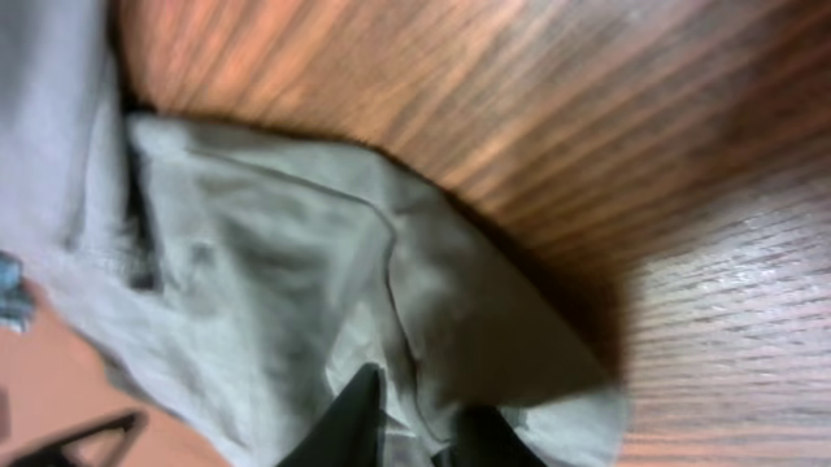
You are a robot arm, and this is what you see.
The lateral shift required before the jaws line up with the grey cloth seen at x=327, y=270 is 2.4 cm left.
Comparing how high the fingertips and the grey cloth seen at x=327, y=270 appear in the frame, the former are lower.
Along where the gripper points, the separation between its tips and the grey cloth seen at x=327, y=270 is 3.4 cm.
